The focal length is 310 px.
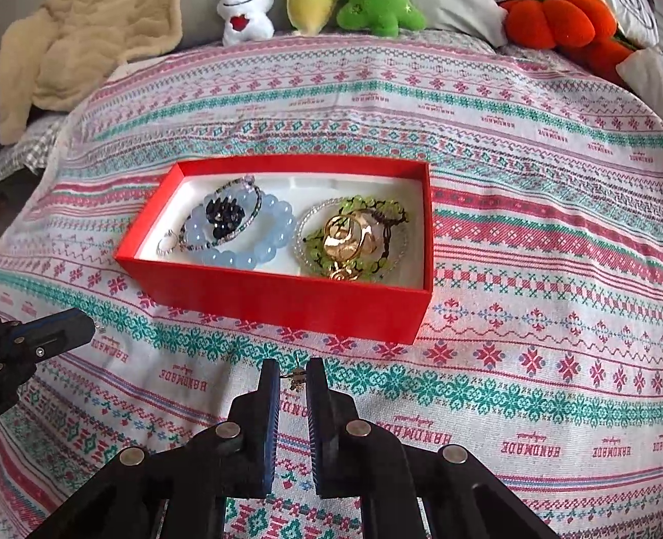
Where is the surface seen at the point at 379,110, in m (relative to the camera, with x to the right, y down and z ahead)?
(0.054, -0.166, 0.298)

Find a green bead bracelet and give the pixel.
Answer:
[355, 215]

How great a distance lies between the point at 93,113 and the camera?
0.451 m

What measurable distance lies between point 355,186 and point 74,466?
0.270m

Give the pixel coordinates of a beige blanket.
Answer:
(90, 26)

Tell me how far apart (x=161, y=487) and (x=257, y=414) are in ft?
0.118

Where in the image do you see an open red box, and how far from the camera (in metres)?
[283,302], 0.161 metres

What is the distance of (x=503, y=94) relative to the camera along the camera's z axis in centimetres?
29.3

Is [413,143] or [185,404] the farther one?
[413,143]

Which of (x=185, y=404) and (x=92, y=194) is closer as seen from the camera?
(x=185, y=404)

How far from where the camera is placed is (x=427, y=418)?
142 millimetres

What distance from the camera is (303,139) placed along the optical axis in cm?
27.3

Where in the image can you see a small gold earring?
(297, 379)

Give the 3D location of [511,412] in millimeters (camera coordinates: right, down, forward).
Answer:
(102, 75, 138)

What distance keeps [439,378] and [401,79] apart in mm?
330

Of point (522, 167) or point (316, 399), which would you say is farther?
point (522, 167)

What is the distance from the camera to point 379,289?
0.432 feet

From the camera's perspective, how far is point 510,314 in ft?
0.577

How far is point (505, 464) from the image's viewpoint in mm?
124

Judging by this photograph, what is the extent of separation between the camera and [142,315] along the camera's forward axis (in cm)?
19.4
